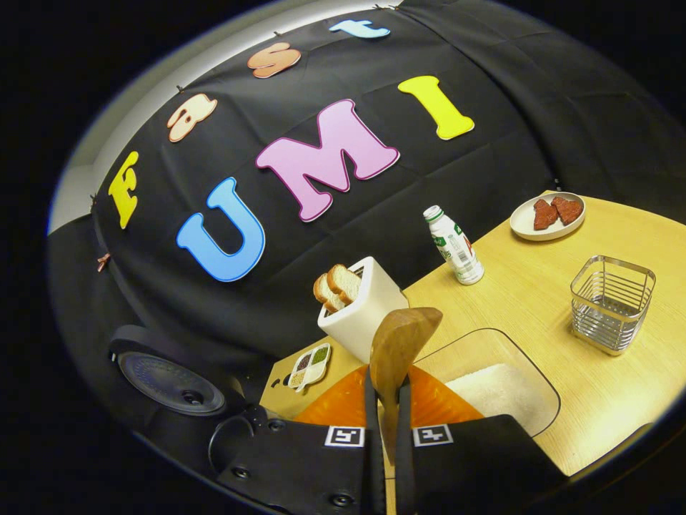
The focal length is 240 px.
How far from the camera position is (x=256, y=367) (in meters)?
0.74

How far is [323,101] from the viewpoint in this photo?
0.57 metres

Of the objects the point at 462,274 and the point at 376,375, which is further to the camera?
the point at 462,274

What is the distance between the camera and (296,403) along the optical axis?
44.4 cm

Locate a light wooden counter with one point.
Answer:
[570,322]

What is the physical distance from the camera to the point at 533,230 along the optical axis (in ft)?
1.28

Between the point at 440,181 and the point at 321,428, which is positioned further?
the point at 440,181

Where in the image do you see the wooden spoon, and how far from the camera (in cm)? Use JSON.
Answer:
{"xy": [395, 347], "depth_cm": 10.2}

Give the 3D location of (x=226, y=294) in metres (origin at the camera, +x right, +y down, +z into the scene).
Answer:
(-0.421, 0.141, 0.729)

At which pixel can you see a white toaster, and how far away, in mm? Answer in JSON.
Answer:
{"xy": [359, 307], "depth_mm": 375}

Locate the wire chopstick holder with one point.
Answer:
[612,304]

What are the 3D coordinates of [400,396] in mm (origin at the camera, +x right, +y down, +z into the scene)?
(24, 75, 87)

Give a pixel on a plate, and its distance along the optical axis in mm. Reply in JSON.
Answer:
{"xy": [547, 217], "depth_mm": 356}

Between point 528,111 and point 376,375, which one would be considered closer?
point 376,375

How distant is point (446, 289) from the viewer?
0.49m

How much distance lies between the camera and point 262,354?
0.76 meters

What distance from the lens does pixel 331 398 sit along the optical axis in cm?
9.2

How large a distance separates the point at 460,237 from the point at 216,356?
2.946 ft

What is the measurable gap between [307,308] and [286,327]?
4.71 inches

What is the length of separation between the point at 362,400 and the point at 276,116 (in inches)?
31.92

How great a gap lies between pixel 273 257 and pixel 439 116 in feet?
2.43

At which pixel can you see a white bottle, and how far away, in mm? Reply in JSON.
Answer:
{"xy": [454, 247], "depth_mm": 408}

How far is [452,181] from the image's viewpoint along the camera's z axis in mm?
613
